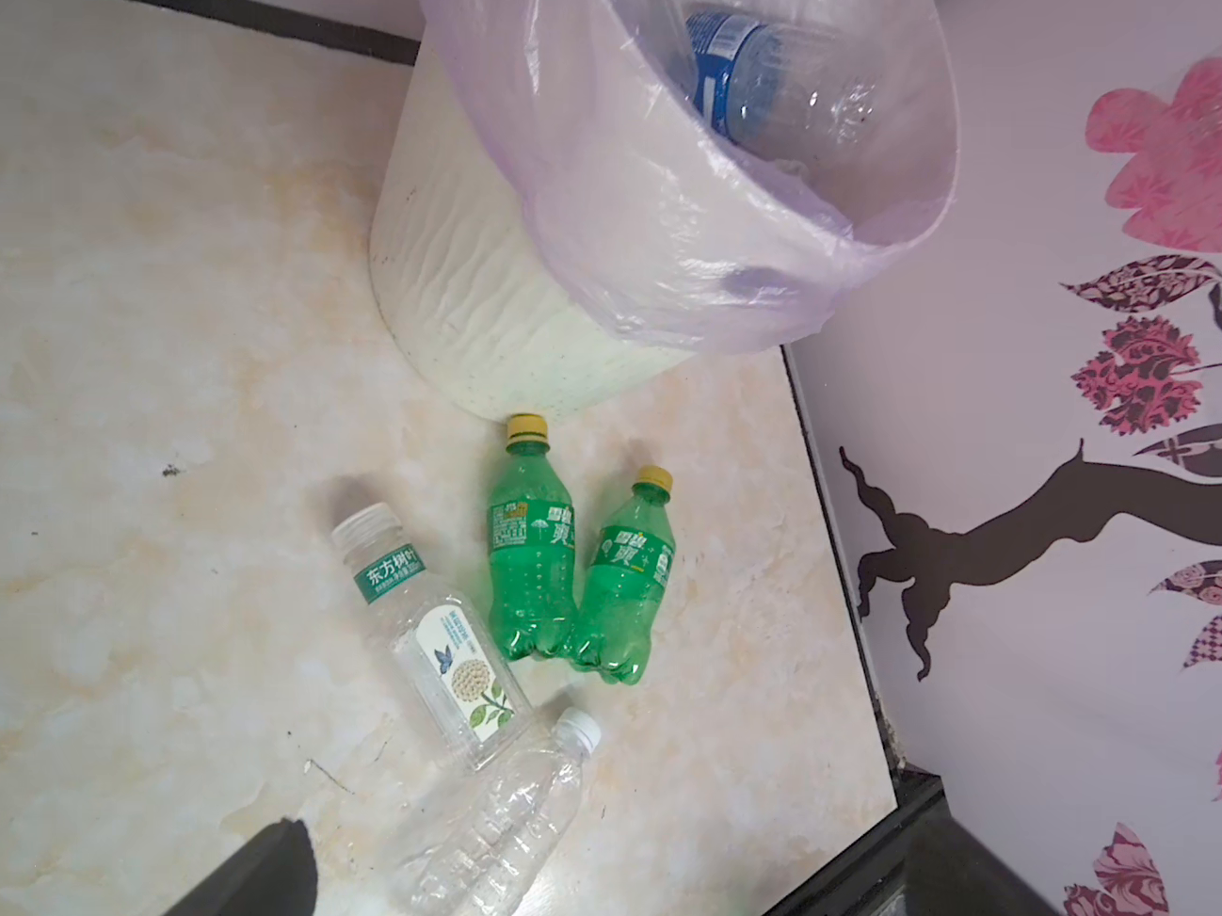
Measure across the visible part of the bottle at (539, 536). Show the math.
Actual size ≈ 5.9 cm
Edge pixels: (487, 538), (574, 535)
Size in the image = sqrt((574 - 487)^2 + (538 - 535)^2) = 87 px
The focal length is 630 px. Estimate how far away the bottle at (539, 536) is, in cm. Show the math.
Distance from the camera = focal length * actual size / size in the image = 630 * 5.9 / 87 = 42.7 cm
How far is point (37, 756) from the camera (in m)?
0.314
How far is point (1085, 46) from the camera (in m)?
0.504
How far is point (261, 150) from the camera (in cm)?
43.1
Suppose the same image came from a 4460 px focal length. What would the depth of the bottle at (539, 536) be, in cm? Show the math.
Distance from the camera = focal length * actual size / size in the image = 4460 * 5.9 / 87 = 302.5 cm
